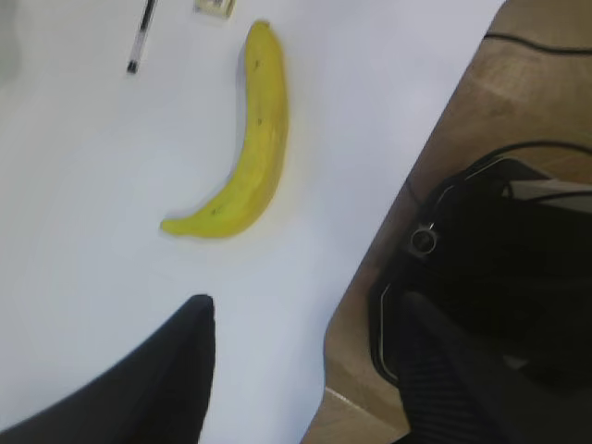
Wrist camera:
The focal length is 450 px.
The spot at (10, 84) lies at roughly 43.8 cm from the camera.
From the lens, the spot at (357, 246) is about 38.3 cm away.
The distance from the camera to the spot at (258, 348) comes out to 38.5 cm.
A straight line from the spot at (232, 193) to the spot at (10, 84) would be 25.6 cm long.
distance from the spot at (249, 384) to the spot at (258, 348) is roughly 3.0 cm
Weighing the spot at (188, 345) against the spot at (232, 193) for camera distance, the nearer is the spot at (188, 345).
